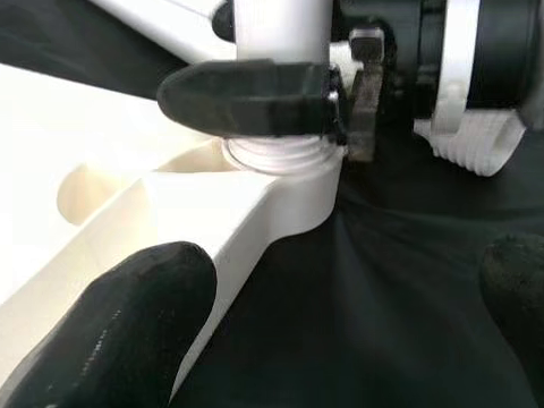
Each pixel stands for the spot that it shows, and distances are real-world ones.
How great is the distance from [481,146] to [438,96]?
80 mm

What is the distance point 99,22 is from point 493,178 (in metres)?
0.34

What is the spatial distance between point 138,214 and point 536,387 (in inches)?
5.31

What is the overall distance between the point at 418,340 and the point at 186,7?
28.1 centimetres

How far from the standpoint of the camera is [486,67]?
14.9 centimetres

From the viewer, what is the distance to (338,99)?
152 mm

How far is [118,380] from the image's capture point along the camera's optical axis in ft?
0.20

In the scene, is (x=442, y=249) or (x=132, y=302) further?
(x=442, y=249)

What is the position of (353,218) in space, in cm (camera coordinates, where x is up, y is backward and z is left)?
(-0.7, -22.4, -4.0)

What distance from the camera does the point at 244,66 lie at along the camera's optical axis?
161 mm

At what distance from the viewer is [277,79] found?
155 millimetres

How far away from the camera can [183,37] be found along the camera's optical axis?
30.7 cm

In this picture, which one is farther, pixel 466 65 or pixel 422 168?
pixel 422 168

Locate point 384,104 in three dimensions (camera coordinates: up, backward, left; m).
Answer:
(0.035, -0.164, -0.040)

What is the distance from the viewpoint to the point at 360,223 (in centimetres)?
22.2

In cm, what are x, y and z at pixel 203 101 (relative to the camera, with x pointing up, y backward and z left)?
(3.6, -16.6, 2.4)

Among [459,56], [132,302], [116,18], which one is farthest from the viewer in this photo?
[116,18]

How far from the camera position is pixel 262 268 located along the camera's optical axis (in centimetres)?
20.3

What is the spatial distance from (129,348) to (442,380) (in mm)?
129

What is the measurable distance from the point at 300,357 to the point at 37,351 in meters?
0.12

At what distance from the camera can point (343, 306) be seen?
7.28 inches

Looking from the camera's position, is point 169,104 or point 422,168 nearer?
point 169,104

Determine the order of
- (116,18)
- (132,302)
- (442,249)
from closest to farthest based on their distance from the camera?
(132,302) → (442,249) → (116,18)
